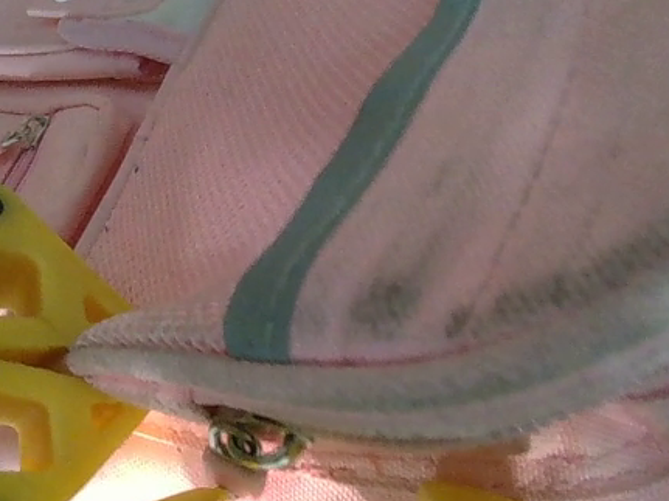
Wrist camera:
Is the point at 444,391 more remote from the camera than the point at 314,472? Reply YES or NO.
Answer:
NO.
Tell me how far into the scene the point at 149,258 sits, measured from the camera. Roughly is fine.
Answer:
Around 12 centimetres.
Camera-to-point at 168,453 range? Roughly is fine.
Answer:
Somewhere near 11 centimetres.
Give me the range from the camera to the point at 45,196. Roughly is fine.
Answer:
It's about 16 centimetres away.
What's the camera's distance to the point at 180,346? Roughly is fine.
Answer:
Estimated at 8 centimetres.
